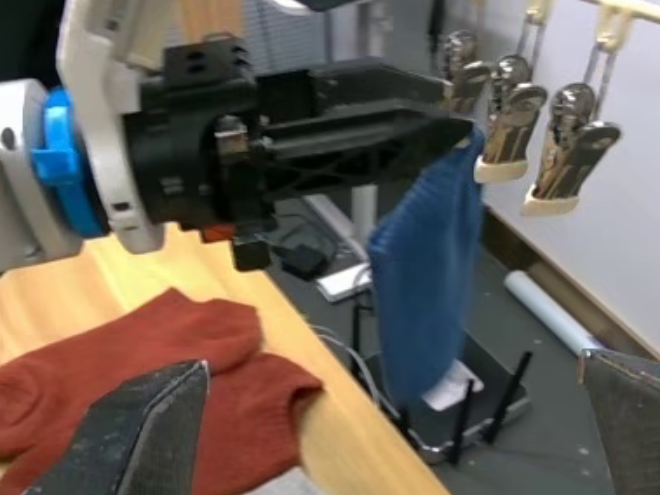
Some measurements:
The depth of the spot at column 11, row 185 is 21.1 centimetres.
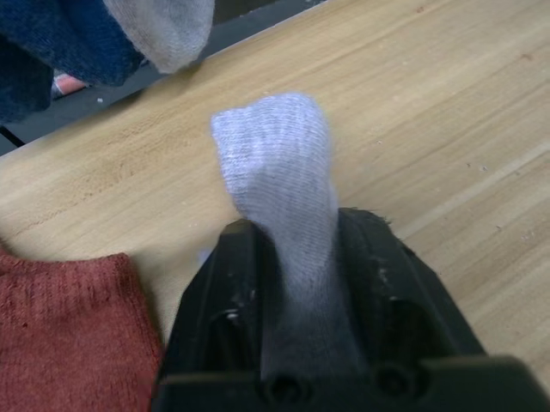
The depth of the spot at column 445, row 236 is 10.5 centimetres.
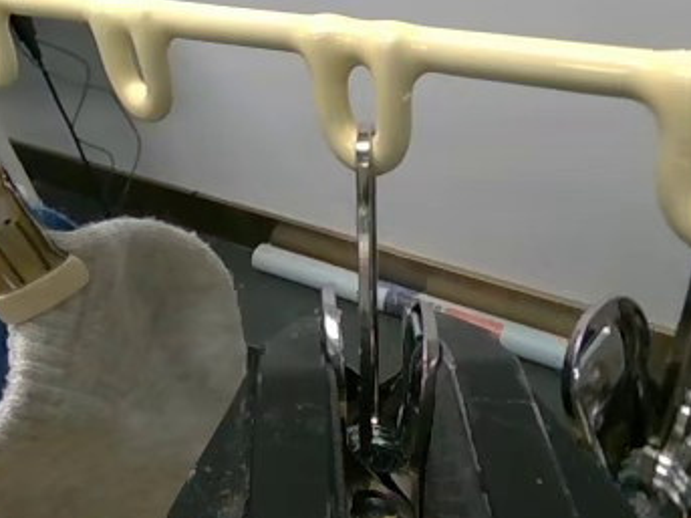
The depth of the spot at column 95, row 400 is 14.8 centimetres.
